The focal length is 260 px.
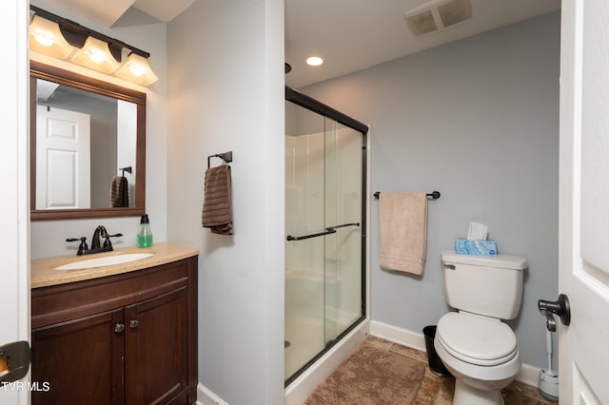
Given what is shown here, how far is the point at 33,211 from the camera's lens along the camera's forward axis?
1347mm

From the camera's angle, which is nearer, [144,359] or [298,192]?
[144,359]

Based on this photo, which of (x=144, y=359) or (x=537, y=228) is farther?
(x=537, y=228)

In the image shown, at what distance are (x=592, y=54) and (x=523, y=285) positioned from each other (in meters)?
1.76

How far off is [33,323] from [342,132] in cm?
207

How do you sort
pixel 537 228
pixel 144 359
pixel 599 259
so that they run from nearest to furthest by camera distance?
pixel 599 259 < pixel 144 359 < pixel 537 228

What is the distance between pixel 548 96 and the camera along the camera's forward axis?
5.44ft

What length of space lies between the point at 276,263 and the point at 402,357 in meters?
1.44

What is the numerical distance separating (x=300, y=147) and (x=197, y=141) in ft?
2.25

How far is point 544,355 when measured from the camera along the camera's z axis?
1690mm

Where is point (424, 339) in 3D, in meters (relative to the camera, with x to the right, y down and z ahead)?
(0.94, 1.07, 2.01)

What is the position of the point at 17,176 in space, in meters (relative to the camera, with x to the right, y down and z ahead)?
(-0.54, -0.05, 0.48)

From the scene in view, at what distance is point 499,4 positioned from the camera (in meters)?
1.57

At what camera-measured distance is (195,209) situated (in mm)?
1631

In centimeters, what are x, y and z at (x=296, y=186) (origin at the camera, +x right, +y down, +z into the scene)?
(-6, -11, 181)

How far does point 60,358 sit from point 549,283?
2.66 metres

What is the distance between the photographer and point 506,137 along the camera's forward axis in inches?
70.7

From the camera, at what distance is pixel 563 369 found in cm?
64

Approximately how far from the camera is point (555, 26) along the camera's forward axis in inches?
64.0

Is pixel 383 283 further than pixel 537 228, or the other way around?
pixel 383 283

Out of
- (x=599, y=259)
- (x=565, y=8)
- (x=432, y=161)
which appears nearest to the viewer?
(x=599, y=259)

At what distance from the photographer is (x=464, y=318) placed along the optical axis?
1615 millimetres

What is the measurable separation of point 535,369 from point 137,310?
8.09ft
